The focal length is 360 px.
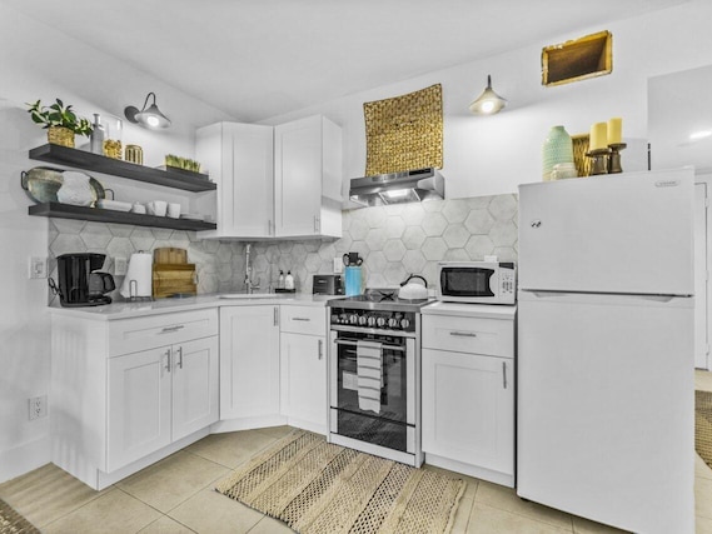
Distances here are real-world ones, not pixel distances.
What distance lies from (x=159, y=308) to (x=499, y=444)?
2.03m

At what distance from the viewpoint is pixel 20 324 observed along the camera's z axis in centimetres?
195

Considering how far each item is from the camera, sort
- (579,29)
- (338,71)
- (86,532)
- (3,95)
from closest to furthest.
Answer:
(86,532), (3,95), (579,29), (338,71)

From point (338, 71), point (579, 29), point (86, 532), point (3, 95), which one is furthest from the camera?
point (338, 71)

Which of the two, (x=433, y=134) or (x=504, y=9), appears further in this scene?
(x=433, y=134)

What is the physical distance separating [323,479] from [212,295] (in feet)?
5.56

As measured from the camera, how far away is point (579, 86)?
2.34m

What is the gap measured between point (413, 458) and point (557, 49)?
2.70 meters

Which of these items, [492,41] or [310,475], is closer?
[310,475]

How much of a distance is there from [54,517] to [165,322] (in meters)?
1.01

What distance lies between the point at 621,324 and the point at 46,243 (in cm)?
307

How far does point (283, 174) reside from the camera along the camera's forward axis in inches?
118

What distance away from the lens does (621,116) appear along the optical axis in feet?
7.33

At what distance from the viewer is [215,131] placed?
2.94 m

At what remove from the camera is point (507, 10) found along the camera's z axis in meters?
2.12

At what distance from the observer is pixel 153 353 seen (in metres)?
2.00

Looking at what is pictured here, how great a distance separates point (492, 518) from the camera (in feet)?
5.58

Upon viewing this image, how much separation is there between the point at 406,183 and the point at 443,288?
733 millimetres

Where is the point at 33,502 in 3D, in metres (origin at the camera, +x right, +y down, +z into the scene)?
(-1.62, 1.18, 1.71)

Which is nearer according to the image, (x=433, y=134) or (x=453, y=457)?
(x=453, y=457)

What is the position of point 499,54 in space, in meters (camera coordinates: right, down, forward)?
(1.01, -1.50, 2.55)

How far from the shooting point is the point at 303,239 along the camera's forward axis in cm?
325

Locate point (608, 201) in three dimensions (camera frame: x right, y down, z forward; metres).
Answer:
(1.10, -0.28, 1.60)
